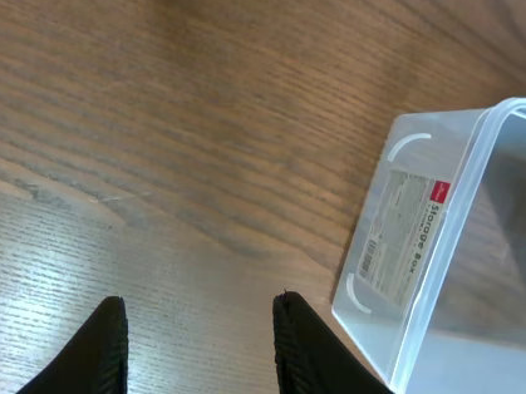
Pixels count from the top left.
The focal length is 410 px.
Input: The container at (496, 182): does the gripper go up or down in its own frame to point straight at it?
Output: down
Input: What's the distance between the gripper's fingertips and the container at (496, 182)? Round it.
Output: 13 inches
